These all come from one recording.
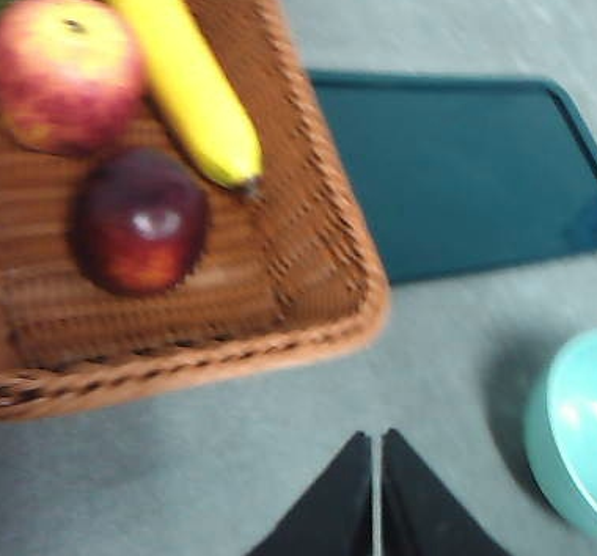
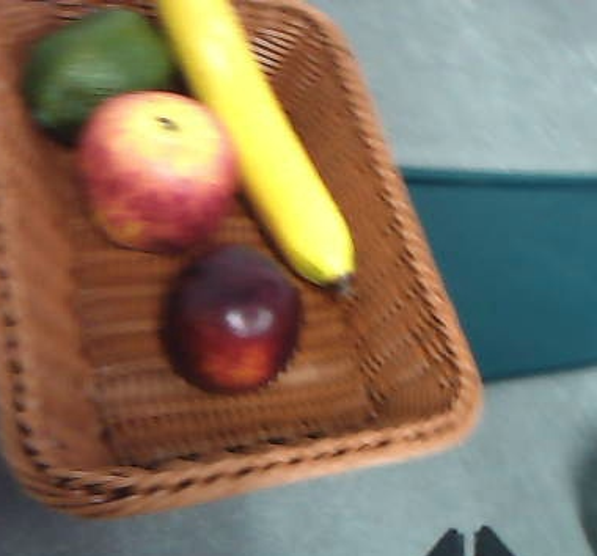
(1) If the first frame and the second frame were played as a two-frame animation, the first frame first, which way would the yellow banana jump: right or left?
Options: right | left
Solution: right
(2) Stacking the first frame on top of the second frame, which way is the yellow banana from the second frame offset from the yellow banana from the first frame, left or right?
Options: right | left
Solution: right
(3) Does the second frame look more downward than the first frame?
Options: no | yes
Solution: no
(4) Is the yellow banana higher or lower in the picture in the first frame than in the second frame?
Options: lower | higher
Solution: higher
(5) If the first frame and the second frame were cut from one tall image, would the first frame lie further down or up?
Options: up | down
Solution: down
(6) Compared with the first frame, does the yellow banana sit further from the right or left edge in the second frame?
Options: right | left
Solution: left
